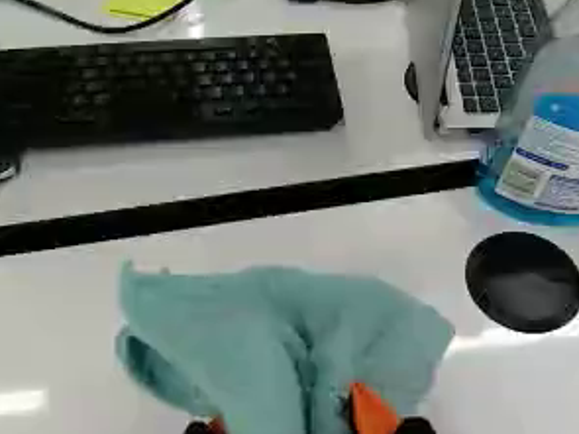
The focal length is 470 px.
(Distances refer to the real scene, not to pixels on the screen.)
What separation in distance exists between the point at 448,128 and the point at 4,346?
399 millimetres

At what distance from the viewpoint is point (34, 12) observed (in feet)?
1.861

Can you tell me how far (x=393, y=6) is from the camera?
55.9 cm

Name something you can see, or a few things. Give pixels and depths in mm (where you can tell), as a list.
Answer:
- laptop (491, 10): 524 mm
- keyboard (106, 87): 455 mm
- green towel (303, 344)
- black disc (526, 279): 362 mm

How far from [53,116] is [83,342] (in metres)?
0.201

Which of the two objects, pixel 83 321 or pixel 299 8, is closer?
pixel 83 321

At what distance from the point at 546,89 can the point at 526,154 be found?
0.151ft

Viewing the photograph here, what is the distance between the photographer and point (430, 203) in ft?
1.349

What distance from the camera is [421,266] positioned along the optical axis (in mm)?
375

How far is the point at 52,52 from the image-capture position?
48.9cm

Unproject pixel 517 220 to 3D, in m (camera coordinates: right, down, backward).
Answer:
(0.192, 0.004, -0.397)

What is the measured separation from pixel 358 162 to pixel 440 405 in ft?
0.733

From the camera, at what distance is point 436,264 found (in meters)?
0.376

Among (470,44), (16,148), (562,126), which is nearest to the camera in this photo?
(562,126)

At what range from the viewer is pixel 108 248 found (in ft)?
1.291

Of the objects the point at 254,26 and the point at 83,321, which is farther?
the point at 254,26

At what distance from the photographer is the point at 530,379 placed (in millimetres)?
315

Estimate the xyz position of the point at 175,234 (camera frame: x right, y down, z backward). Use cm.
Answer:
(-9.4, 1.6, -40.0)
